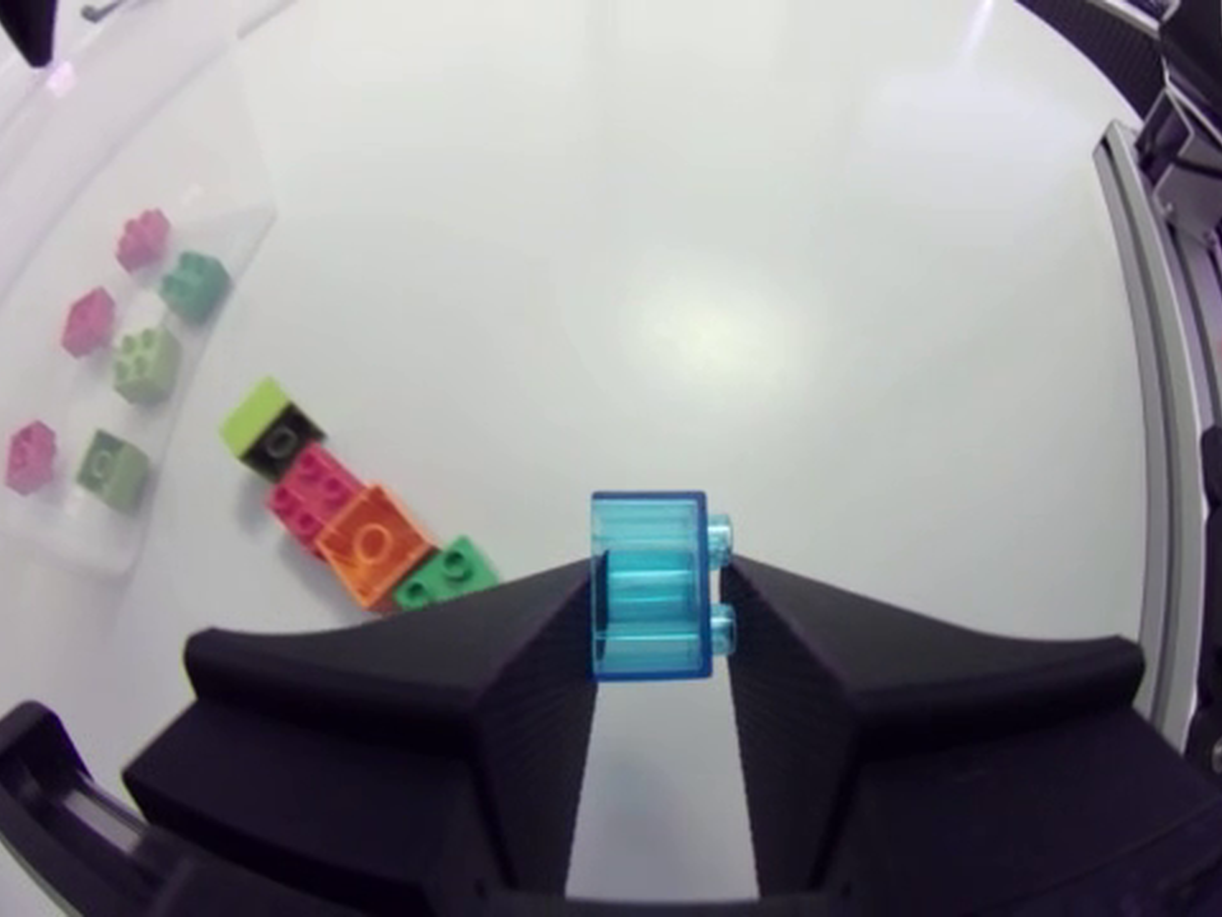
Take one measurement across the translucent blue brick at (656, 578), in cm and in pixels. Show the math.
Physical size ≈ 3.3 cm
Edges: (656, 492), (656, 681)
Apparent size = 681 - 492 = 189 px
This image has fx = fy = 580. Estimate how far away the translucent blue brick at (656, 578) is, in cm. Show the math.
Depth = focal length * physical size / apparent size = 580 * 3.3 / 189 = 10.1 cm
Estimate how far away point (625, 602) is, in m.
0.094
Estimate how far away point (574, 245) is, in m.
0.253
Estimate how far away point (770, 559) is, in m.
0.189
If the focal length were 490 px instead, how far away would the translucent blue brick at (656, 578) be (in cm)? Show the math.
Depth = focal length * physical size / apparent size = 490 * 3.3 / 189 = 8.6 cm
